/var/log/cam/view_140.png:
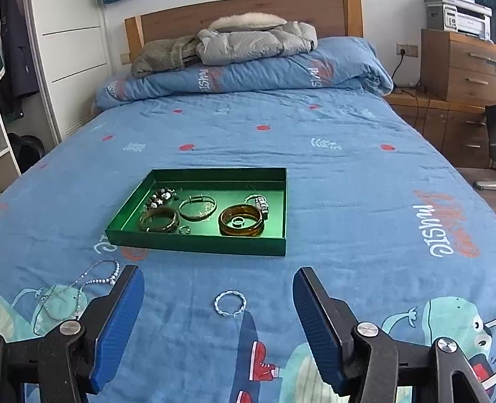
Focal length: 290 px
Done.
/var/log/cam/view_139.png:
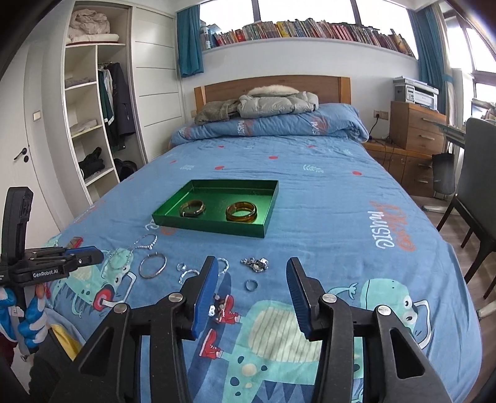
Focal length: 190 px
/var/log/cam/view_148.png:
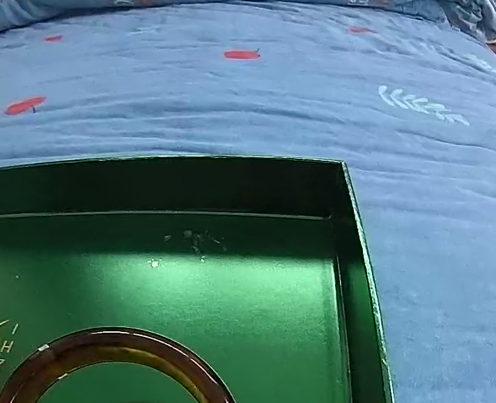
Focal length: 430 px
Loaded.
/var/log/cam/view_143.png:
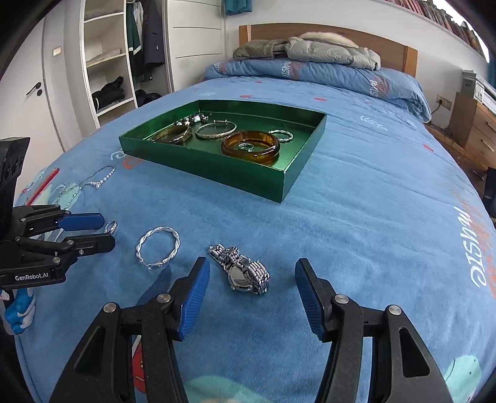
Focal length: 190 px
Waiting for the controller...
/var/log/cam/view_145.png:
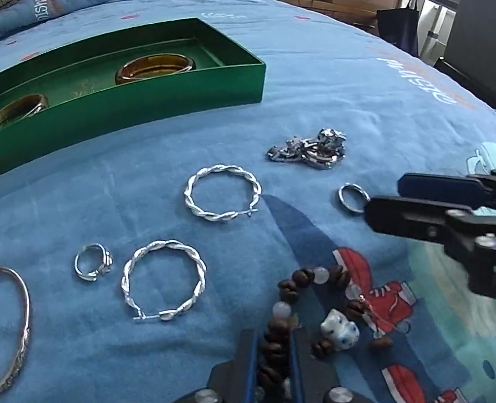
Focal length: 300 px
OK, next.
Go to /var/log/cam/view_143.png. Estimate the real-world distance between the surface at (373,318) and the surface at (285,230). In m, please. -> The segment joining the surface at (373,318) and the surface at (285,230) has a length of 0.10 meters.
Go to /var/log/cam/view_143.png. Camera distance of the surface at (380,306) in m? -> Looking through the camera, the surface at (380,306) is about 0.10 meters away.
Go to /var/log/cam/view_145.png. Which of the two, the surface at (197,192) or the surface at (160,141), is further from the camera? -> Comparing how far the surface at (197,192) and the surface at (160,141) are from the camera, the farther is the surface at (160,141).
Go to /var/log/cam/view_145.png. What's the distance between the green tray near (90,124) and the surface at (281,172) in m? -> The straight-line distance between the green tray near (90,124) and the surface at (281,172) is 0.14 meters.
